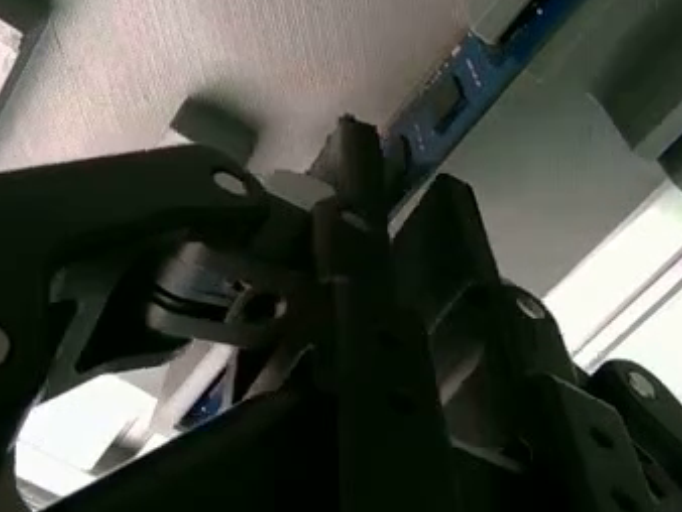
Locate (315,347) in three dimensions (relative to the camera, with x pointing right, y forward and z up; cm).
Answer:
(-0.3, 9.8, -1.1)

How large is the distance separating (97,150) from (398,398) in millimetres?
105

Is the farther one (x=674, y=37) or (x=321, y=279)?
(x=674, y=37)

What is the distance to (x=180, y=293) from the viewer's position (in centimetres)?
11.2

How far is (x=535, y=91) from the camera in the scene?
0.156 m

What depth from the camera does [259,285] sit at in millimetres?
113

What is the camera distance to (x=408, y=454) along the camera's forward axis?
0.263 ft

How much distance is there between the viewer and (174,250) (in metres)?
0.106

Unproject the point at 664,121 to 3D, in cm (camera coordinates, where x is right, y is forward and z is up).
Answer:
(5.4, 13.3, 2.2)

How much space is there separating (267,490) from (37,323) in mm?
27

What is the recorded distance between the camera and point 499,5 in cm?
12.4

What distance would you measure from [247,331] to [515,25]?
0.064 m

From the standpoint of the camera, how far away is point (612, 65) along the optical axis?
0.152 metres

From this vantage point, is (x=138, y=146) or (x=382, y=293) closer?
(x=382, y=293)

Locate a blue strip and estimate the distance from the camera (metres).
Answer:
[509, 43], 0.129 metres

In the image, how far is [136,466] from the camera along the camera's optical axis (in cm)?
7.4

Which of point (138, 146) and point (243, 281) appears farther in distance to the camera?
point (138, 146)

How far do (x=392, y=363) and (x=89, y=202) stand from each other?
41mm
